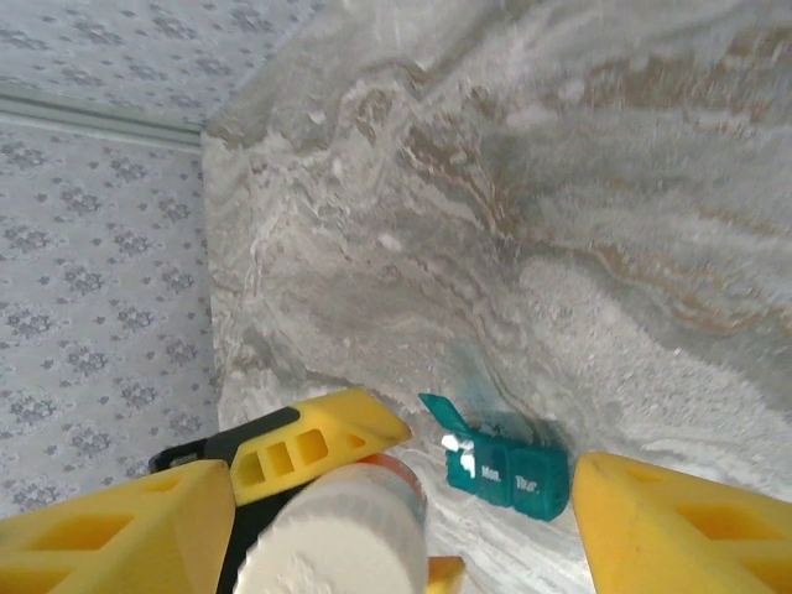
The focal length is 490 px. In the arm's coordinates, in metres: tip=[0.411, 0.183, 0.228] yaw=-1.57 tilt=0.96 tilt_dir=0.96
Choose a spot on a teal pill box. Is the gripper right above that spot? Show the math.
Teal pill box: pixel (501, 464)
Where the gripper would land: (738, 378)
Offset right in the image ≈ -0.125 m
Offset up in the image ≈ -0.062 m
Image right, in the arm's axes = (cos(yaw), sin(yaw)) = (cos(-1.57), sin(-1.57)) = (0.001, -1.000)
Image up, in the arm's axes = (-sin(yaw), cos(yaw)) = (1.000, 0.001)
Move = offset right · image right + offset up · image up = -0.125 · (0.001, -1.000) + (-0.062) · (1.000, 0.001) = (-0.062, 0.125) m
Goal = tip + move = (0.411, 0.183) + (-0.062, 0.125) = (0.349, 0.308) m
Length of the move = √((-0.062)² + 0.125²) = 0.140 m
Lined up (within 0.02 m)? 0.140 ≥ 0.02, so no
